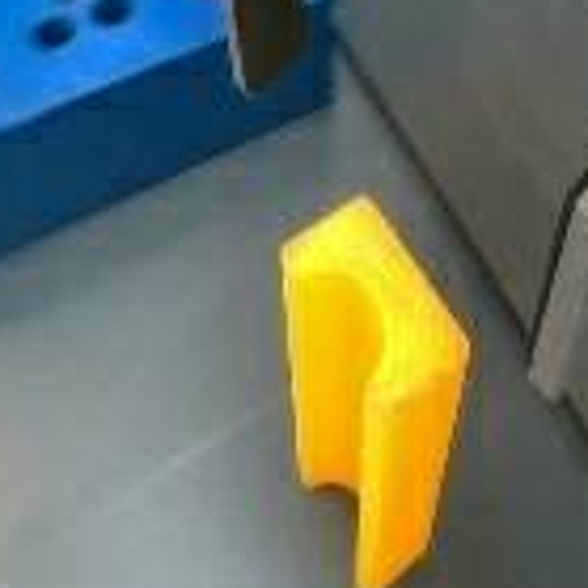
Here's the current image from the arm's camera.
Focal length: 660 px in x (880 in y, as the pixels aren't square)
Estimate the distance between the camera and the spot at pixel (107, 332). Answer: 0.292 metres.
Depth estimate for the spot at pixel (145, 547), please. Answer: 0.247 metres.
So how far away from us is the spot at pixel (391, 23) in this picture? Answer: 0.337 metres.
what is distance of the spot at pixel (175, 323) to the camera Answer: 0.292 metres.
